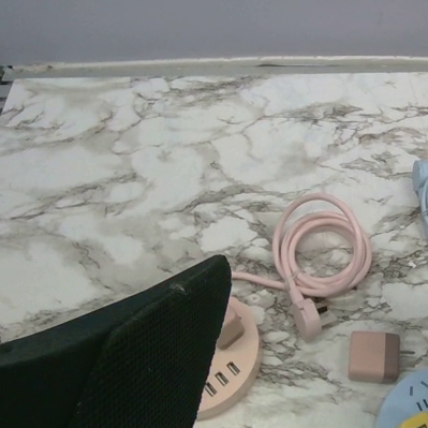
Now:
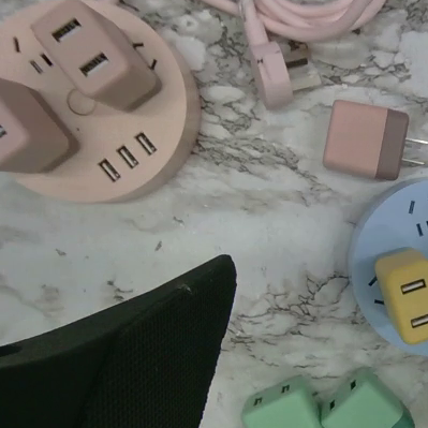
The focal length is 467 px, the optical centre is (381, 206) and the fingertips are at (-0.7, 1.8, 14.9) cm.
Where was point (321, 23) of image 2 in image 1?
[333, 285]
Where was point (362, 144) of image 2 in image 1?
[372, 356]
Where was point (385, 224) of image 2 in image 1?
[394, 406]
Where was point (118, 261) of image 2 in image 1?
out of view
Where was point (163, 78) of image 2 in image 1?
[245, 327]
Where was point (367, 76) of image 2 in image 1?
[365, 313]
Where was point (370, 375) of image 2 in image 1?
out of view
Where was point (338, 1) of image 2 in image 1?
[341, 272]
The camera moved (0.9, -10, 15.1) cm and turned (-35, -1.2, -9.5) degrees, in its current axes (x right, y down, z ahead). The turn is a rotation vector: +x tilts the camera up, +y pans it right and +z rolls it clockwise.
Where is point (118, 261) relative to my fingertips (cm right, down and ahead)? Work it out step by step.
In image 1: out of view, so can't triangulate
Depth ≈ 27.9 cm
Right of the camera ≈ -15.9 cm
Down from the camera ≈ 3.3 cm
Offset = (right, down, depth) − fingertips = (-15.9, 3.3, 27.9) − (-0.7, 1.8, 14.9) = (-15.2, 1.5, 13.0) cm
Between the fingers? no
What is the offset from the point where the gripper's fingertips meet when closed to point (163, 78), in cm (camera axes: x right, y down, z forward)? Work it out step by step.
In image 1: (245, 327)
Lens distortion: small
With the camera's turn undone = (245, 327) rotated by (35, 1.2, 9.5) degrees = (256, 8)
Disparity in x = 256 − 163 = 93 px
Pixels from centre = 256 − 381 = -125 px
Depth = (focal length × move right − pixels from centre × move ahead) / disparity = (467 × 0.9 − (-125) × 15.1) / 93 = (420.3 − (-1887.5)) / 93 = 2307.8 / 93 = 24.8 cm
Right of the camera = (x − centre x) × depth / focal length = (163 − 381) × 24.8 / 467 = -11.6 cm
Down from the camera = (y − centre y) × depth / focal length = (78 − 206) × 24.8 / 467 = -6.8 cm
Offset = (right, down, depth) − fingertips = (-11.6, -6.8, 24.8) − (-0.7, 1.8, 14.9) = (-10.9, -8.6, 9.9) cm
Between the fingers? no
